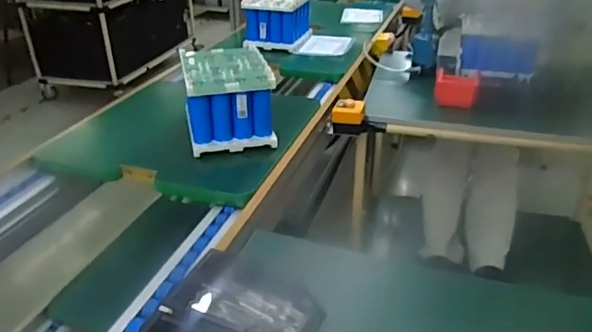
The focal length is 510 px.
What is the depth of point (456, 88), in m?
1.399
